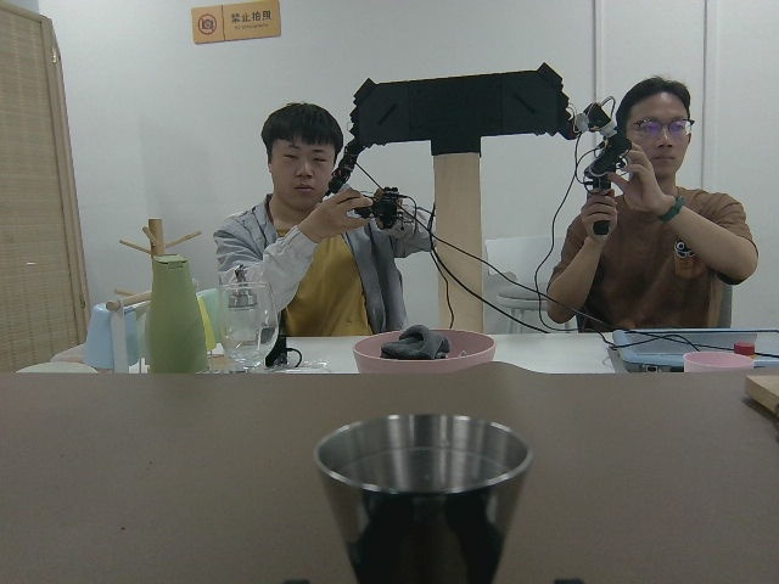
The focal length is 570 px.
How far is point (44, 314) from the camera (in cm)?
176.2
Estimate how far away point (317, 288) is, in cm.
134.8
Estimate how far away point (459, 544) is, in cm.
15.8
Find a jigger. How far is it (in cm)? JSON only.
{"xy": [469, 461], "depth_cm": 19.7}
